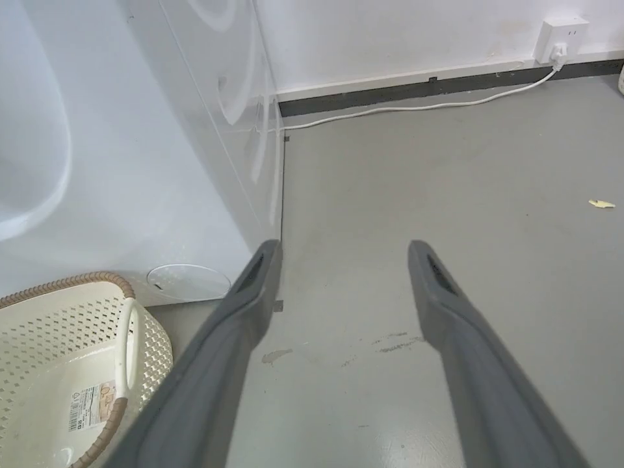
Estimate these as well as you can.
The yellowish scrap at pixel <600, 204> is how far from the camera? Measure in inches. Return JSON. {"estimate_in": 23.4}
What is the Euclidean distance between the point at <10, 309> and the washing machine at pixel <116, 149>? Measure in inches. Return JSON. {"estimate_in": 13.2}
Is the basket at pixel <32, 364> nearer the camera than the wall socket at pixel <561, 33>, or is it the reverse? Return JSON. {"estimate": "basket"}
